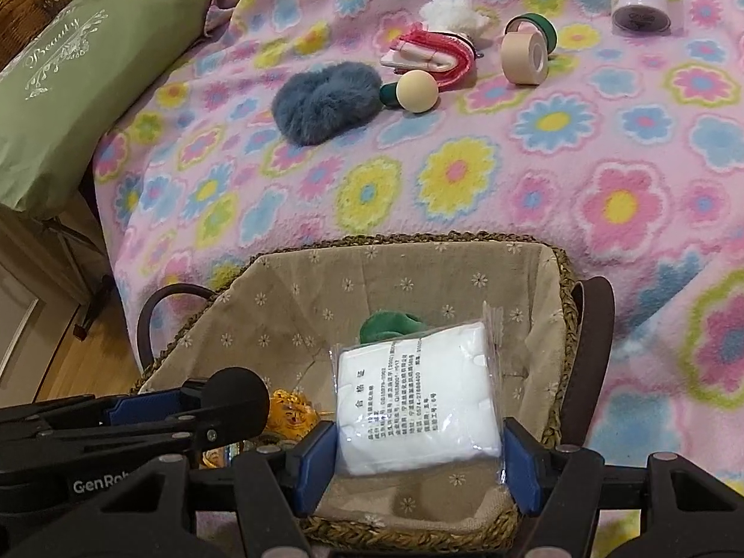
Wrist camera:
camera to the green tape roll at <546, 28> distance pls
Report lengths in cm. around 33.4 centimetres
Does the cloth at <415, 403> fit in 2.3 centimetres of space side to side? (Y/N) N
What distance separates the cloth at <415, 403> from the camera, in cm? around 13.1 centimetres
